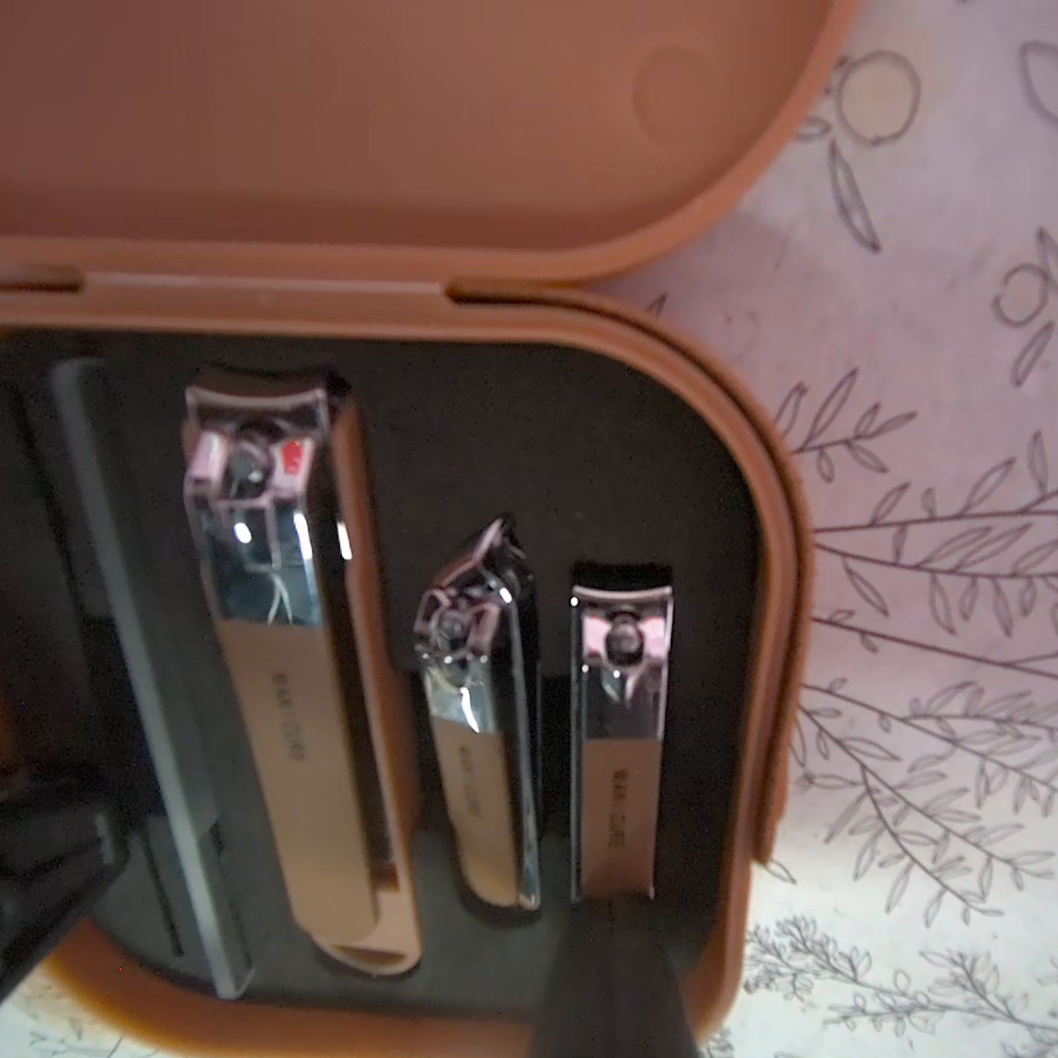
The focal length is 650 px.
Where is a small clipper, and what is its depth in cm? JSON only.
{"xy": [474, 632], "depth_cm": 7.9}
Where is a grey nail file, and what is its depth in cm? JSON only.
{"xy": [79, 381], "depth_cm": 7.1}
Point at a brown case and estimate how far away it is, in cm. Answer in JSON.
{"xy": [357, 171], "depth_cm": 6.9}
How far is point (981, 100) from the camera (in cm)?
7.0
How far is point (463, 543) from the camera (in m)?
0.080
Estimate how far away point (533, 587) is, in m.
0.082
